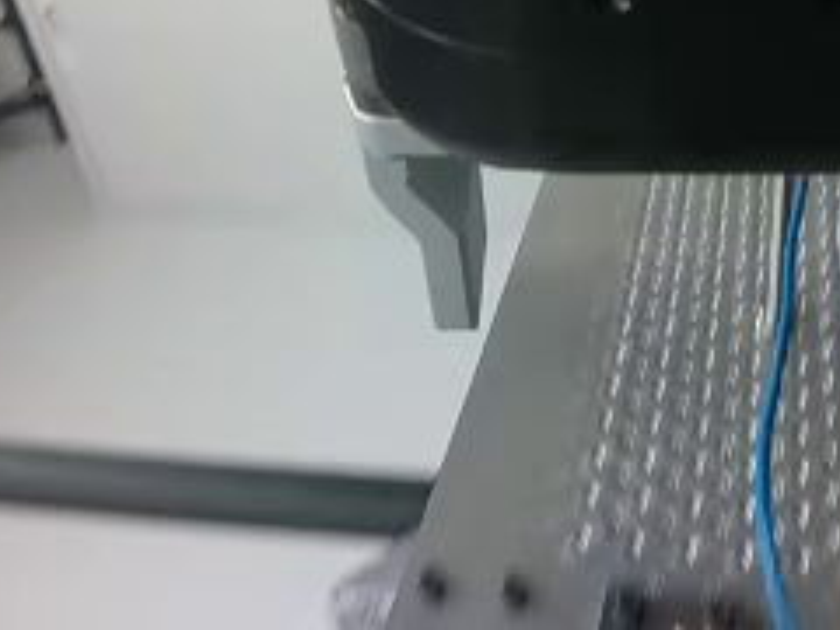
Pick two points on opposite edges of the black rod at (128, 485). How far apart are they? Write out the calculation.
Real size: about 2.4 cm
Opposite edges: (126, 512), (131, 456)
Size in the image = sqrt((131 - 126)^2 + (512 - 456)^2) = 56 px
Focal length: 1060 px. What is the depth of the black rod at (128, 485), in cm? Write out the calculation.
Distance from the camera = focal length * real size / size in the image = 1060 * 2.4 / 56 = 45.4 cm
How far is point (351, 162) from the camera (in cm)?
171.9
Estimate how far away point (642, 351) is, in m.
0.480
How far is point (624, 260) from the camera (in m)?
0.535
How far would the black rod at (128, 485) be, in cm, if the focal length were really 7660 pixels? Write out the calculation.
Distance from the camera = focal length * real size / size in the image = 7660 * 2.4 / 56 = 328.3 cm
